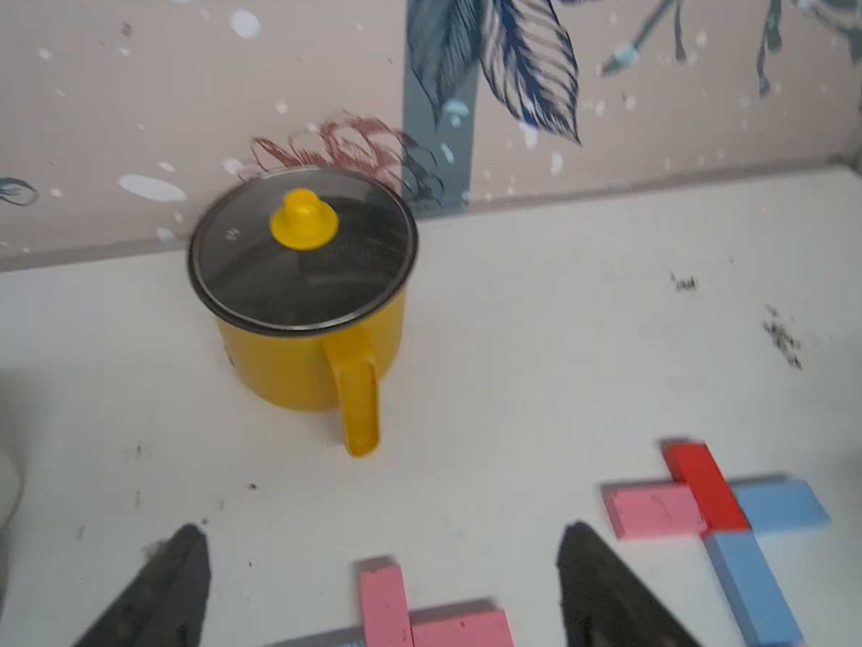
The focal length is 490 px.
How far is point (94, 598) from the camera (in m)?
0.323
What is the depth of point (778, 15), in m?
0.538
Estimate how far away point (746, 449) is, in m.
0.395
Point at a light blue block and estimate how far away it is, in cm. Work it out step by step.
Position in the image: (781, 505)
Endpoints: (741, 509), (819, 502)
Apparent size = sqrt((819 - 741)**2 + (509 - 502)**2) = 78 px
True size ~ 5.9 cm
Distance from the camera = focal length * true size / apparent size = 490 * 5.9 / 78 = 37.1 cm
